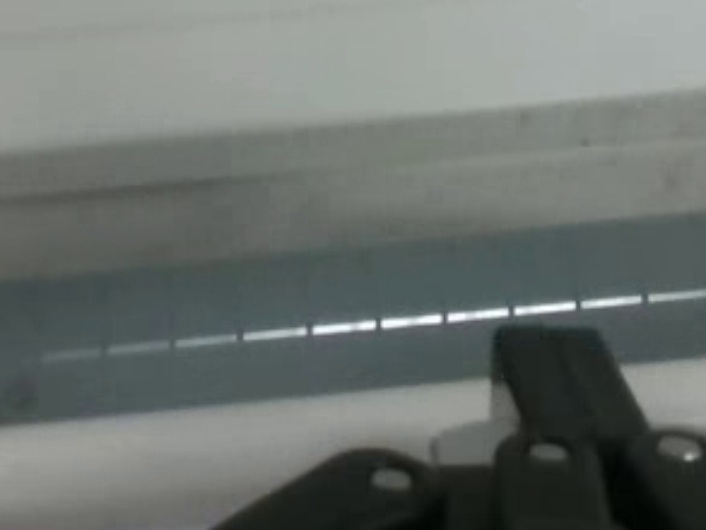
Give me the depth of the spot at (401,299). Answer in cm. Just the number.
52.8

What's the distance from my viewpoint to the spot at (80,138) (cm)? Just the number.
23.1

Estimate the distance between the camera and the spot at (430,121). Answer in cm. Just the number.
23.7

What's the 3D distance the spot at (184,413) to the spot at (430,121) (cm)? Just the number.
6.2

